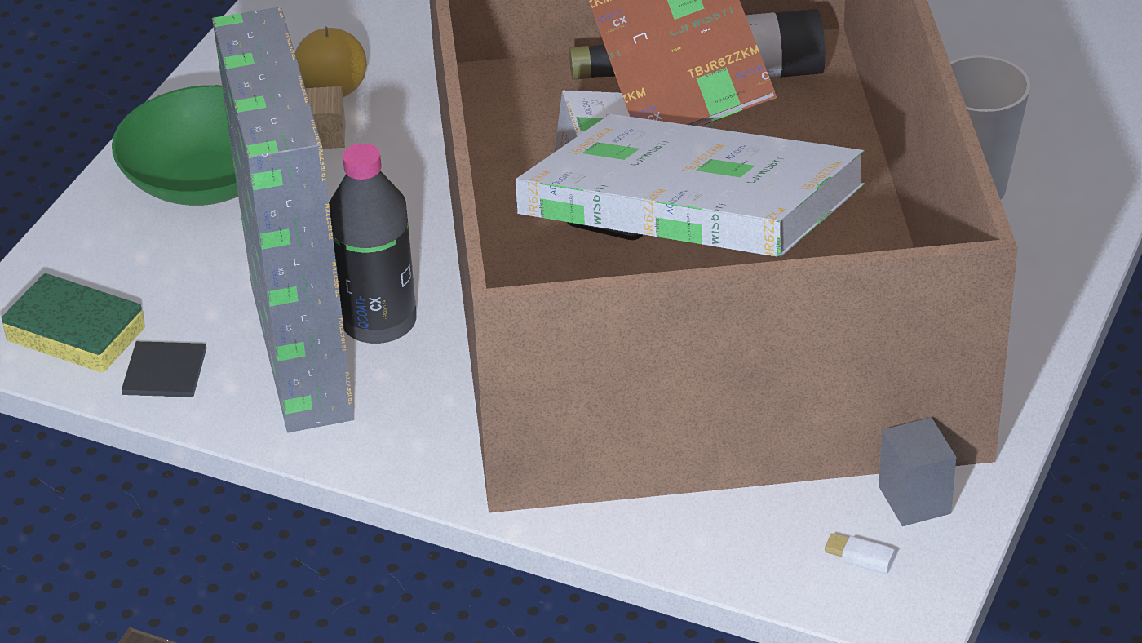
The depth of the tile at <164, 369> is 2.20 m.
The distance between the lens and the block at <328, 115> is 2.40 m.
Looking at point <214, 564> and the box at <285, 217>, what sits nearer the lens is the box at <285, 217>.
From where the picture was taken, point <1124, 496> is about 2.98 m away.
The depth of point <816, 437> is 2.06 m.
